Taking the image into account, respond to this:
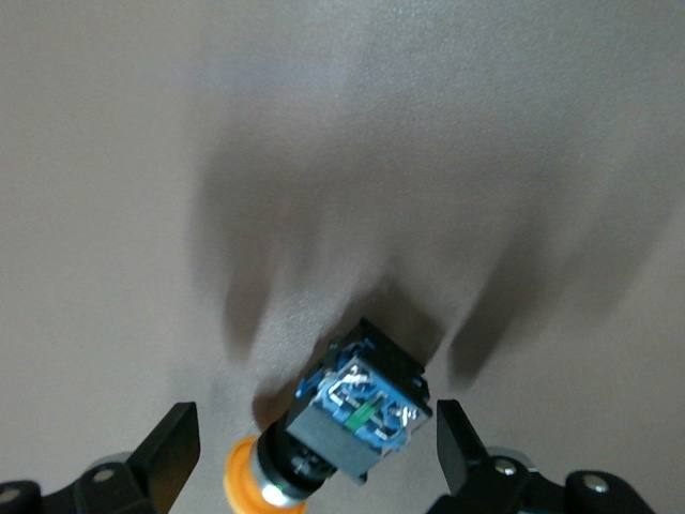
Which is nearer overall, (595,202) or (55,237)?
(595,202)

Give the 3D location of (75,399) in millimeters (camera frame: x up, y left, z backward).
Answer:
(-64, 122, -186)

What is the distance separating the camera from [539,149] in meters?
0.129

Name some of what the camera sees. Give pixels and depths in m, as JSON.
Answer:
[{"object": "button", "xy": [337, 423], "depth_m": 0.137}, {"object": "brown worktop", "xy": [321, 129], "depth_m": 0.135}]

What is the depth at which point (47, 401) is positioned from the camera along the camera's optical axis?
18.9 centimetres

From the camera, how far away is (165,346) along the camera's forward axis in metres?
0.171

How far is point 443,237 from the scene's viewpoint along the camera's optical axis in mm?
142

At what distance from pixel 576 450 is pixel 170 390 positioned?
16.9 centimetres

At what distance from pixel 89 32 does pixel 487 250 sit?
150 millimetres

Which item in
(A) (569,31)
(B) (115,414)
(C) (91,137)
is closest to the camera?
(A) (569,31)

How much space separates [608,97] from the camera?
0.122 metres

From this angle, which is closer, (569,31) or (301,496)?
(569,31)

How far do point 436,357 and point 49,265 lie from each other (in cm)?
15.7

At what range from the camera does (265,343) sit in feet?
0.541

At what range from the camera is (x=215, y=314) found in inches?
6.43

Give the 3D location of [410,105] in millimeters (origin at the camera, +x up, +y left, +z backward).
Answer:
(48, -21, -130)

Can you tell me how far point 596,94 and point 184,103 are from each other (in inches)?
5.10

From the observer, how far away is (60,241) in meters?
0.160
